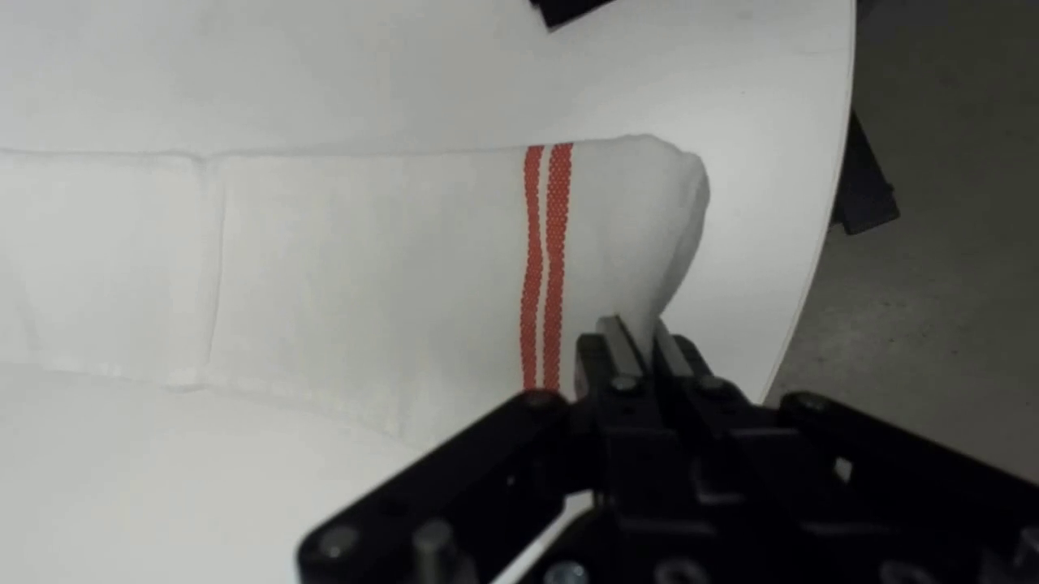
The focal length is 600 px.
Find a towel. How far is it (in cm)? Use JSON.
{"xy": [377, 289], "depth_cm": 32.9}
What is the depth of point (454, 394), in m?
0.31
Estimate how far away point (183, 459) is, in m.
0.39
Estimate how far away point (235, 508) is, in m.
0.39
